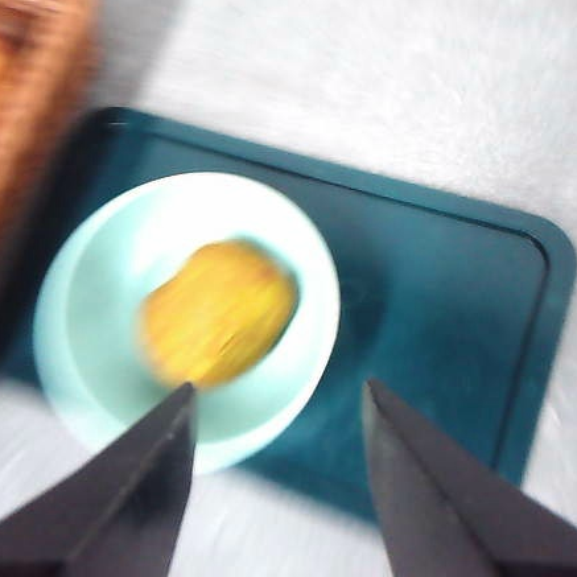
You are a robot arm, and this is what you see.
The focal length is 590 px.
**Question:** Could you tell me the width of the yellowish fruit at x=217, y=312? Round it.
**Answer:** ~7 cm.

